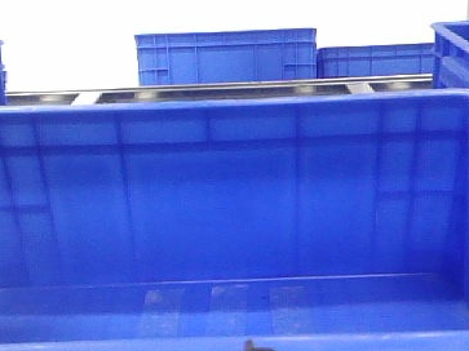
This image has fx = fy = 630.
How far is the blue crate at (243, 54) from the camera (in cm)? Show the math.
True span ~ 42.5 cm
Opposite edges: (139, 60), (316, 53)
Apparent span = sqrt((316 - 139)**2 + (60 - 53)**2) = 177 px
Distance = focal length * true span / apparent span = 630 * 42.5 / 177 = 151.3 cm
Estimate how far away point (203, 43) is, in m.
1.527
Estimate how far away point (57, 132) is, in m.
0.494
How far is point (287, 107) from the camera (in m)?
0.486
